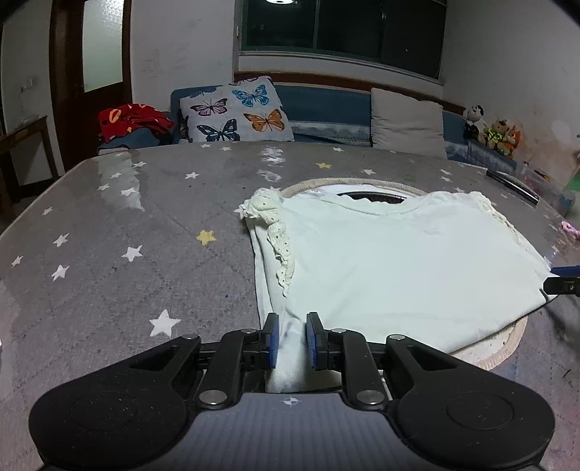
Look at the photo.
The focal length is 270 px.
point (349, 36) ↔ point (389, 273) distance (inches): 106.6
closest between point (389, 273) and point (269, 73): point (389, 273)
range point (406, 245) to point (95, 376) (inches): 10.4
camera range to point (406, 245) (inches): 10.0
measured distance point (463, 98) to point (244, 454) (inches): 111.9
